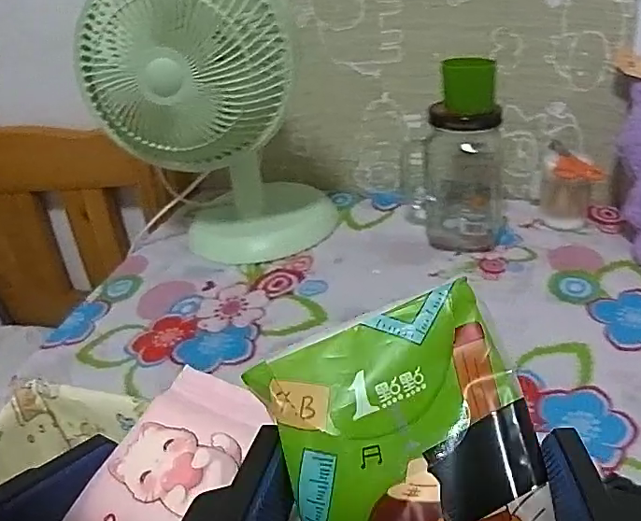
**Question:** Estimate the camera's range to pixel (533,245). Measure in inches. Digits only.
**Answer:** 22.2

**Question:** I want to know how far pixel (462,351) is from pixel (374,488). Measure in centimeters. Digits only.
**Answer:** 3.3

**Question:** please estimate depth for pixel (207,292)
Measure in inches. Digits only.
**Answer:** 22.2

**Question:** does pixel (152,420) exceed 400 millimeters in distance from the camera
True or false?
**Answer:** False

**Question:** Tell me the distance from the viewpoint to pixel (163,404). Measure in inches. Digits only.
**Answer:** 6.1

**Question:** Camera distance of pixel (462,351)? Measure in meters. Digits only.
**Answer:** 0.112

